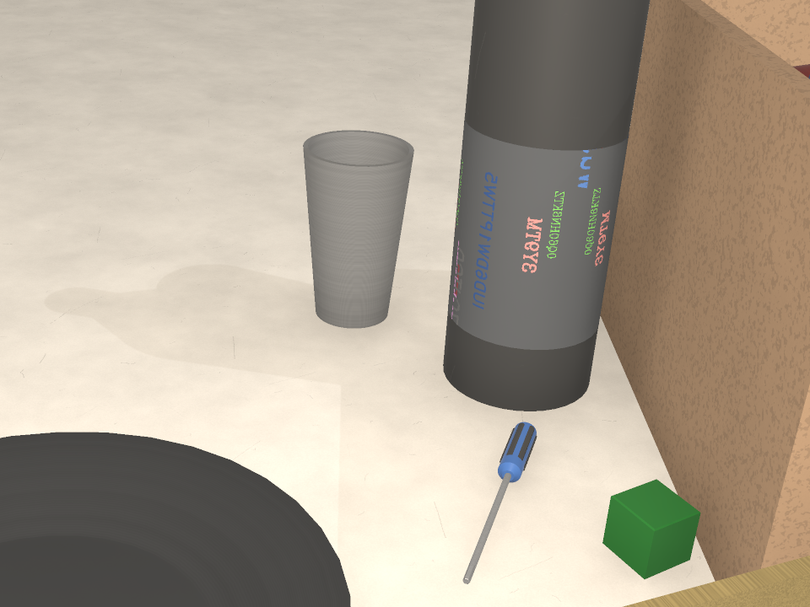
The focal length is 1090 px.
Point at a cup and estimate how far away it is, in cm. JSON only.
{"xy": [355, 222], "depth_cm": 65.2}
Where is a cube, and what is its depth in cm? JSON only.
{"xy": [650, 528], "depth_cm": 48.3}
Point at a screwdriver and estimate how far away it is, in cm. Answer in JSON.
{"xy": [508, 473], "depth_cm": 54.8}
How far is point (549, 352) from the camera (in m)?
0.60
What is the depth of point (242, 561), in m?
0.47
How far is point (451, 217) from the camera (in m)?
0.87
